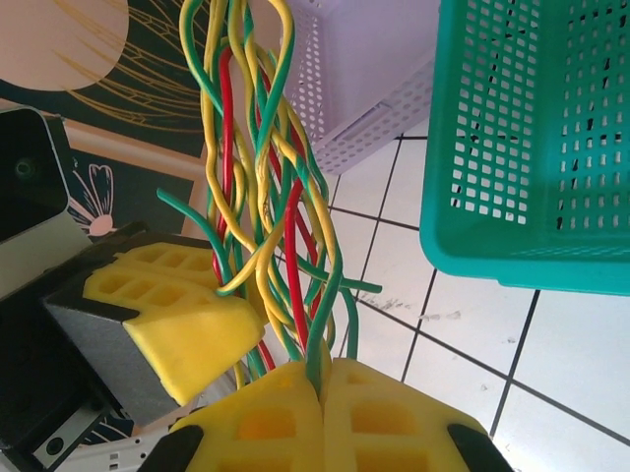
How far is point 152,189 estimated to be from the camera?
2.273 feet

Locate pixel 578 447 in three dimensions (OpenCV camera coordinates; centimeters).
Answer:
(18.3, 14.4, 26.7)

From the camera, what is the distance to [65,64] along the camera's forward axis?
1.934 feet

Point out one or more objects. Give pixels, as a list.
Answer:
- cables (262,167)

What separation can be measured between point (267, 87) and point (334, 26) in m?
0.60

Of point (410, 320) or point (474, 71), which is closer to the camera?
point (474, 71)

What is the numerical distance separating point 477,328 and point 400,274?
0.347 feet

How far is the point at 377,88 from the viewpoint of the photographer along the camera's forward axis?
506 millimetres

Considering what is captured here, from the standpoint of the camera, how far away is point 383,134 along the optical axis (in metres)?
0.45

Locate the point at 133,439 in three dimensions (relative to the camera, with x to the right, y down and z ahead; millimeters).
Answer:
(-207, 227, 440)

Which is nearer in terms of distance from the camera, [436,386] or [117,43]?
[436,386]

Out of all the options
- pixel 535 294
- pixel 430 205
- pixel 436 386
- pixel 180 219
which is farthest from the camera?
pixel 180 219

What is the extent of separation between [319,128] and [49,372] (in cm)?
48.4

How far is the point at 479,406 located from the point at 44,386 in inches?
12.47

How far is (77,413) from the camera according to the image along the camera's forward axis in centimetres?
15.0

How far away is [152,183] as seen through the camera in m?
0.69

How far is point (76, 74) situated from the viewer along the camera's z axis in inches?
23.57

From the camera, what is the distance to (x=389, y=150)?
0.47 meters
